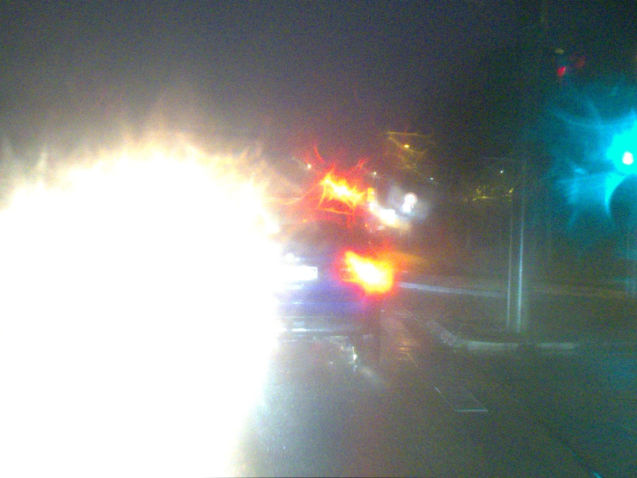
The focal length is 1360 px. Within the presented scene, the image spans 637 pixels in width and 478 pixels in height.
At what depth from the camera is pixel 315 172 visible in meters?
12.4

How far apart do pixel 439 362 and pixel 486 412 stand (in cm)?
161

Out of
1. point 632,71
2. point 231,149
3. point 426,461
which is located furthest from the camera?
point 632,71

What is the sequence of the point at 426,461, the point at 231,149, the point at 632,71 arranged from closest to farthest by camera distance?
the point at 426,461, the point at 231,149, the point at 632,71

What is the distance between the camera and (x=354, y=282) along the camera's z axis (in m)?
12.3

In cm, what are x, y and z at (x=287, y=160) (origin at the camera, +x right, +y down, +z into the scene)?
(-28, -71, 1238)

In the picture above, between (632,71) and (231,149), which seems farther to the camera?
(632,71)

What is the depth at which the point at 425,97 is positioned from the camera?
214ft

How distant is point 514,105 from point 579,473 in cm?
928

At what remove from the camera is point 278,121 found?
12.2 metres

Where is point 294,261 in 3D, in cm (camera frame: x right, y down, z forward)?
(-21, 20, 1231)

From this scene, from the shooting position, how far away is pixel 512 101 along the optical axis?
55.0ft

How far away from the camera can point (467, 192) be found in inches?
2577

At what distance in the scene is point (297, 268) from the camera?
486 inches

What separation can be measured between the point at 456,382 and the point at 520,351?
10.5 ft

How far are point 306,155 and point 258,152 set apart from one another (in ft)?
1.44

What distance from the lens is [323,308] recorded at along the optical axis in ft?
40.3

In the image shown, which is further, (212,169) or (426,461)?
(212,169)

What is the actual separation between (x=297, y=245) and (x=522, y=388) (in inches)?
93.0

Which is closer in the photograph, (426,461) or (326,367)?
(426,461)

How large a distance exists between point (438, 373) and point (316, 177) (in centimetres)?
218

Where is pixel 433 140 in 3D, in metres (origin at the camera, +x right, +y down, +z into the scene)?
(5.52, -4.71, 65.50)

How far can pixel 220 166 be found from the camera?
486 inches
